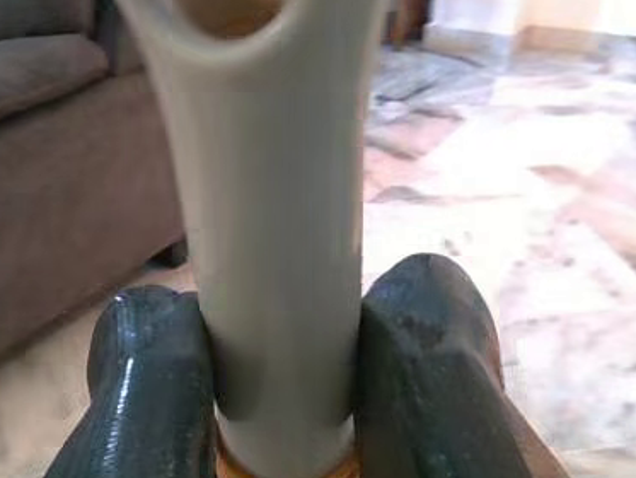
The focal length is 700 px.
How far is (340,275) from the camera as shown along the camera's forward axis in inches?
3.27

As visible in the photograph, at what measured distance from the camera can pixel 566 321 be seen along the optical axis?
4.243ft

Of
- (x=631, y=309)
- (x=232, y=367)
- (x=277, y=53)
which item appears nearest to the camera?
(x=277, y=53)

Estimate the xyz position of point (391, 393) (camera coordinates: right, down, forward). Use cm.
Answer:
(0.8, 1.7, 7.5)

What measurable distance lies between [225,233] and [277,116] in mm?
16

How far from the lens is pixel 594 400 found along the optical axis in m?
1.123

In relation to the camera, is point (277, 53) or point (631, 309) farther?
point (631, 309)

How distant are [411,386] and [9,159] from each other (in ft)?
3.215

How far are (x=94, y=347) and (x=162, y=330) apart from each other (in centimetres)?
1.3

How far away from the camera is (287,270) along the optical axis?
0.257ft

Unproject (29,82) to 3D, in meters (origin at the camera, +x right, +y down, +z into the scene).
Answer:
(-0.404, -0.220, 0.943)

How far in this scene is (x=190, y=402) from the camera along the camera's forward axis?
6.9 centimetres

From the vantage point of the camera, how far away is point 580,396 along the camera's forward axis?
1.130 meters

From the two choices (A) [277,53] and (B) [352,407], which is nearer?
(A) [277,53]

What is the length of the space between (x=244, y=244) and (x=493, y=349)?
3.2cm

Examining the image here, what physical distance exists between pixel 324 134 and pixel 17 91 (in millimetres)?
973

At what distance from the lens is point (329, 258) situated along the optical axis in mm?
80

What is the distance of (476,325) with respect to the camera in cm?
8.5

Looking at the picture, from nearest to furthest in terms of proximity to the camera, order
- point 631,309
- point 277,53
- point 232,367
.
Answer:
point 277,53 < point 232,367 < point 631,309

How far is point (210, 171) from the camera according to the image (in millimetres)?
73

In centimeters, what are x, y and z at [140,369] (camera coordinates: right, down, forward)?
(-1.9, 1.4, 7.0)

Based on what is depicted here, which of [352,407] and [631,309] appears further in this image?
[631,309]
